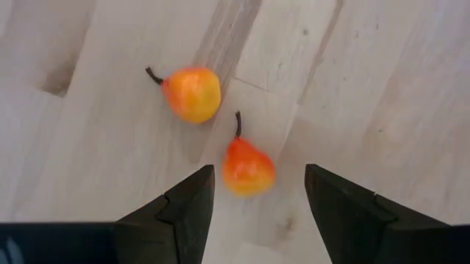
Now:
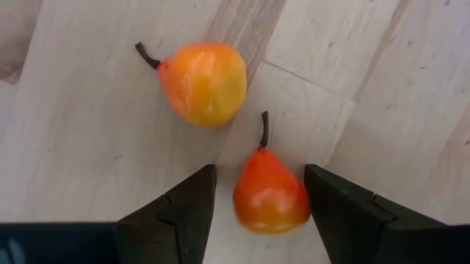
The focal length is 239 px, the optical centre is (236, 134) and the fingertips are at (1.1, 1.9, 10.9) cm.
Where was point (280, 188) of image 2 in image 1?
[253, 164]
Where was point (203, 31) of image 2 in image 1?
[192, 58]
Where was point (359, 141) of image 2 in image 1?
[304, 132]
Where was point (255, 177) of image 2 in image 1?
[235, 157]
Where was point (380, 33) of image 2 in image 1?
[312, 56]
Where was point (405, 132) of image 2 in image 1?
[337, 124]
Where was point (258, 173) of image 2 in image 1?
[237, 154]
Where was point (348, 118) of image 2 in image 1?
[295, 116]
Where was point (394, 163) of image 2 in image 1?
[331, 147]
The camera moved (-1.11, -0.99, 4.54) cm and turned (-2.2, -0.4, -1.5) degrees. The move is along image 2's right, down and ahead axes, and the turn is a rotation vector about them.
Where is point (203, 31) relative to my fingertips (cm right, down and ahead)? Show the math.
Match in image 1: (192, 58)
Lens distortion: small
Corrected for the turn = (192, 58) rotated by (2.2, 0.4, 1.5) degrees = (195, 47)
Disparity in y = 47 - 31 = 16 px
Pixels from centre = 47 - 134 = -87 px
Depth = (focal length * move down - pixels from centre * move ahead) / disparity = (239 * (-0.99) - (-87) * 4.54) / 16 = (-236.61 - (-394.98)) / 16 = 158.37 / 16 = 9.9 cm
Right of the camera = (x - centre x) * depth / focal length = (203 - 236) * 9.9 / 239 = -1.4 cm
Down from the camera = (y - centre y) * depth / focal length = (31 - 134) * 9.9 / 239 = -4.3 cm
Offset = (right, down, depth) - fingertips = (-1.4, -4.3, 9.9) - (1.1, 1.9, 10.9) = (-2.5, -6.2, -1.0) cm
Would the fingertips close on that exact spot? no
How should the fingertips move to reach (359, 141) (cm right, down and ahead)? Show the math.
Match in image 1: (304, 132)
Lens distortion: small
Corrected for the turn = (304, 132) rotated by (2.2, 0.4, 1.5) degrees = (306, 125)
Disparity in x = 306 - 359 = -53 px
Pixels from centre = 306 - 236 = 70 px
Depth = (focal length * move right - pixels from centre * move ahead) / disparity = (239 * (-1.11) - 70 * 4.54) / (-53) = (-265.29 - 317.8) / (-53) = -583.09 / (-53) = 11.0 cm
Right of the camera = (x - centre x) * depth / focal length = (359 - 236) * 11.0 / 239 = 5.7 cm
Down from the camera = (y - centre y) * depth / focal length = (141 - 134) * 11.0 / 239 = 0.3 cm
Offset = (right, down, depth) - fingertips = (5.7, 0.3, 11.0) - (1.1, 1.9, 10.9) = (4.6, -1.6, 0.1) cm
Would the fingertips close on that exact spot? maybe
